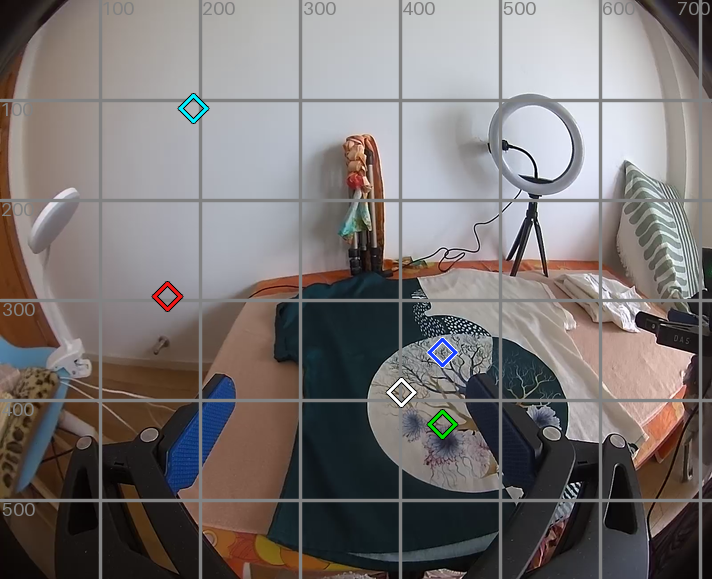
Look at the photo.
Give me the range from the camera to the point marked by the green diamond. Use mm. about 287 mm
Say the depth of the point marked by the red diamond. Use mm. about 741 mm
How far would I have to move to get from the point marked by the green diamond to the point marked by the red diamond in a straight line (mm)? about 848 mm
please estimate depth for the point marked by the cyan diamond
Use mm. about 472 mm
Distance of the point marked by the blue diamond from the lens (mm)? about 396 mm
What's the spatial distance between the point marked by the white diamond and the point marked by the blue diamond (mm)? about 101 mm
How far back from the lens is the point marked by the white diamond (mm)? about 340 mm
